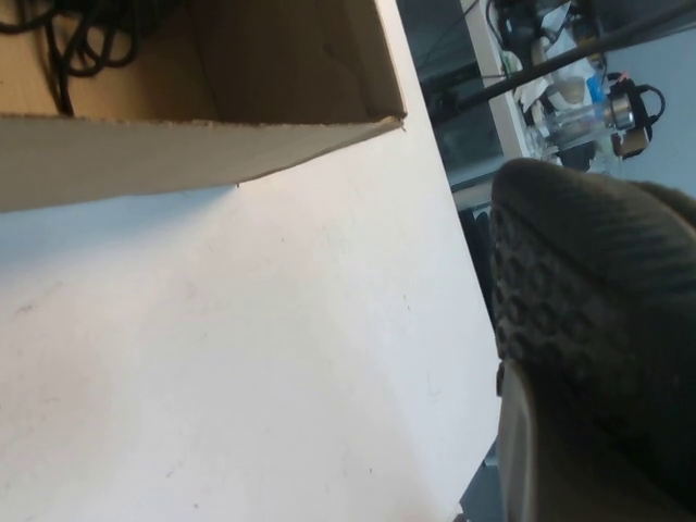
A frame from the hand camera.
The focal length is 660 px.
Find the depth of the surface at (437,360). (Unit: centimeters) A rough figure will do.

approx. 63 cm

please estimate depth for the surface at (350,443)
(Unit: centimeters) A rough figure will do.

approx. 47 cm

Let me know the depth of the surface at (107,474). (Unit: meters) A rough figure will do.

approx. 0.30 m

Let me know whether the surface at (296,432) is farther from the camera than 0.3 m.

yes

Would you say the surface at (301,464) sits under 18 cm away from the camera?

no

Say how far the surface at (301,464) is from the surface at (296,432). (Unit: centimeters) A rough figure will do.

approx. 2 cm

